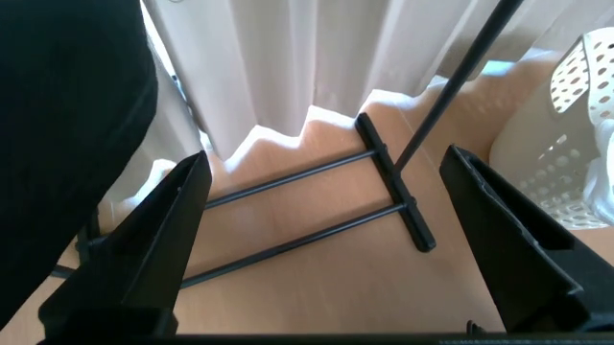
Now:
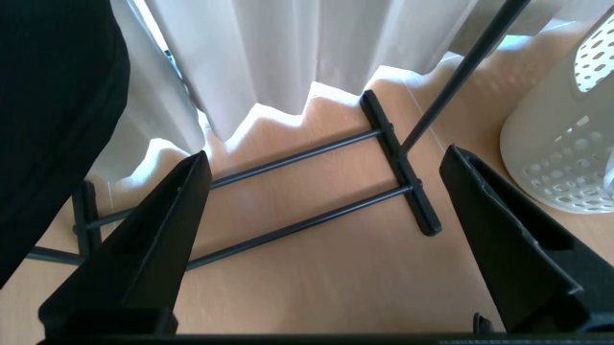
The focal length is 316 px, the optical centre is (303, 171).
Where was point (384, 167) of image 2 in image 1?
[379, 185]
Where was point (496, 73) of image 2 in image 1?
[483, 97]
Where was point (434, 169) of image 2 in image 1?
[427, 187]
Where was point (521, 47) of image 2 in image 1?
[505, 73]
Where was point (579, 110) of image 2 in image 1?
[558, 129]
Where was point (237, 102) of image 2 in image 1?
[238, 123]
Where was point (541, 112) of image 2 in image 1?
[525, 132]
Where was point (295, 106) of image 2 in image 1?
[294, 128]
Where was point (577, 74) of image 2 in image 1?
[556, 97]
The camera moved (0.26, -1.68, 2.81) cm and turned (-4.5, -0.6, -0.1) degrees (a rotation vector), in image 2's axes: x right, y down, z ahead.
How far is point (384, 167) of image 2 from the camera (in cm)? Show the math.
In image 1: (379, 185)
Lens distortion: small
With the camera's turn undone = (379, 185) rotated by (4.5, 0.6, 0.1) degrees = (382, 160)
Disparity in y = 160 - 167 = -7 px, too small to triangulate
Depth ~ 82.1 cm
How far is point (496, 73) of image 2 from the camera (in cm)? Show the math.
In image 1: (483, 97)
Lens distortion: small
With the camera's turn undone = (483, 97) rotated by (4.5, 0.6, 0.1) degrees = (492, 70)
Disparity in x = 492 - 496 = -4 px, too small to triangulate
Depth ~ 94.8 cm
